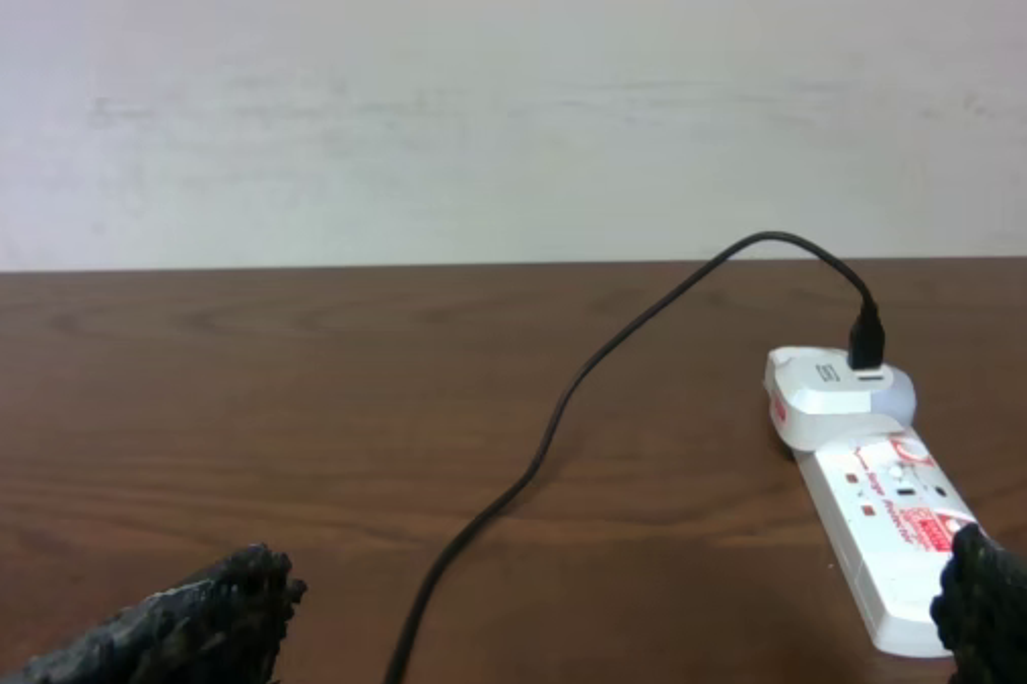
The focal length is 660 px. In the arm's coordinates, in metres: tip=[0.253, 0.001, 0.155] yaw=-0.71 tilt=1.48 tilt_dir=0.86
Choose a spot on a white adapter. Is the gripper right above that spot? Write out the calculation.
White adapter: pixel (892, 506)
Going straight down, the gripper lands: below the image
Gap right in the image ~ 0.129 m
Gap up in the image ~ 0.165 m
Image right, in the arm's axes = (cos(yaw), sin(yaw)) = (cos(-0.71), sin(-0.71)) = (0.758, -0.652)
Image up, in the arm's axes = (-sin(yaw), cos(yaw)) = (0.652, 0.758)
Move = gap right * image right + gap up * image up = 0.129 * (0.758, -0.652) + 0.165 * (0.652, 0.758) = (0.205, 0.041) m
Target = tip + move = (0.253, 0.001) + (0.205, 0.041) = (0.458, 0.042) m
Distance to move = sqrt(0.205**2 + 0.041**2) = 0.209 m
Lined up (within 0.02 m)? 0.209 >= 0.02, so no
